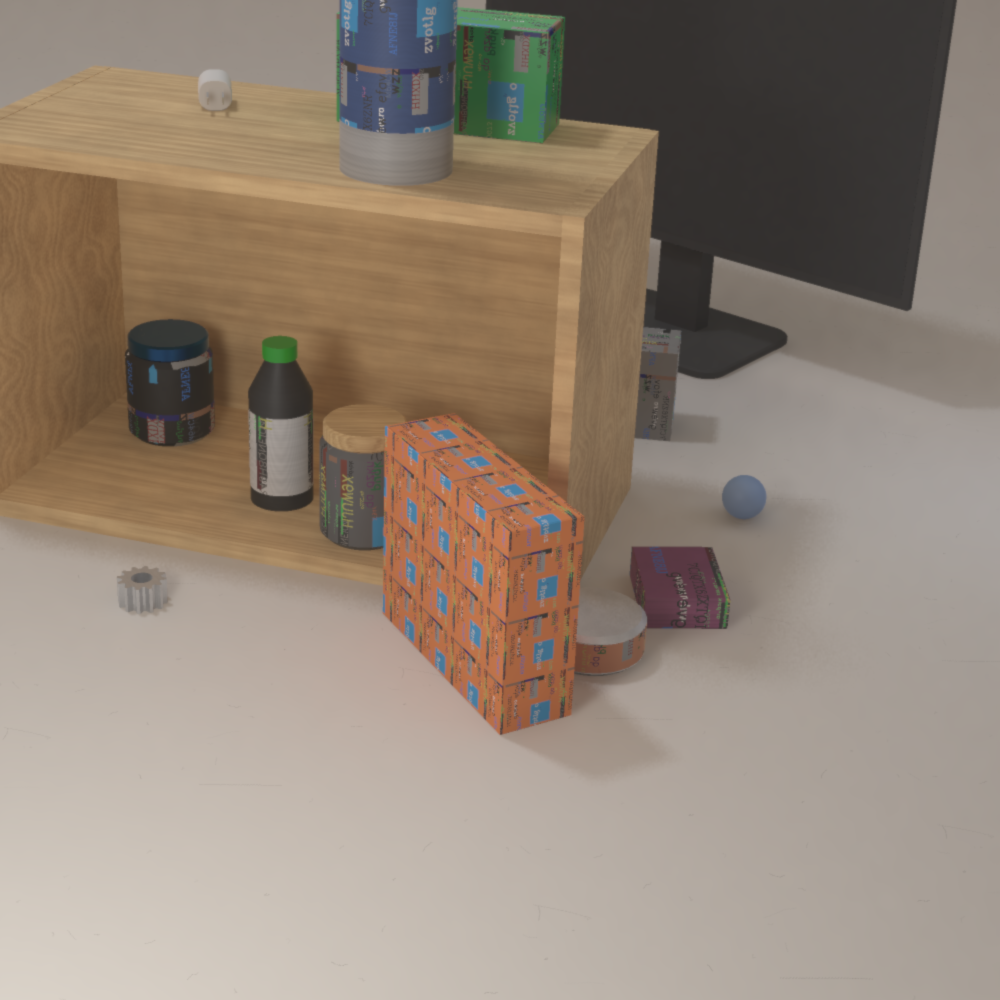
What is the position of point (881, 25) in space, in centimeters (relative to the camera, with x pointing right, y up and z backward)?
(36.6, 45.5, -178.0)

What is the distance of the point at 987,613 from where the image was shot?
60.45 inches

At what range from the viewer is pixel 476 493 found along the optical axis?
1.323 m

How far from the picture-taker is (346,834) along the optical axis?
1.235 meters

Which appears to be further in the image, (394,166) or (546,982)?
(394,166)

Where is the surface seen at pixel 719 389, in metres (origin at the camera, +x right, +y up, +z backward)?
(0.229, 0.115, -1.938)

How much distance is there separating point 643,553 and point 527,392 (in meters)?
0.237

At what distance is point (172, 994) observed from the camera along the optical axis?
3.578 ft

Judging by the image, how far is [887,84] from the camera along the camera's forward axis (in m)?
1.796

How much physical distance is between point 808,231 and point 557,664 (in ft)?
2.429

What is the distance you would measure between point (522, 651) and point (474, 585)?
5.9 centimetres

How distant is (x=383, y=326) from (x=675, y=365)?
0.284 metres

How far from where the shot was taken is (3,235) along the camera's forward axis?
155.8 cm

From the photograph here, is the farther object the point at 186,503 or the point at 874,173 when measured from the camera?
the point at 874,173

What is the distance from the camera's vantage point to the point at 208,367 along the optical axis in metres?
1.711

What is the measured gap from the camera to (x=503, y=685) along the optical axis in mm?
1327

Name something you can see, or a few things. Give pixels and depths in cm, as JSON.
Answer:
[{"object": "jar", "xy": [354, 475], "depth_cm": 151.9}]
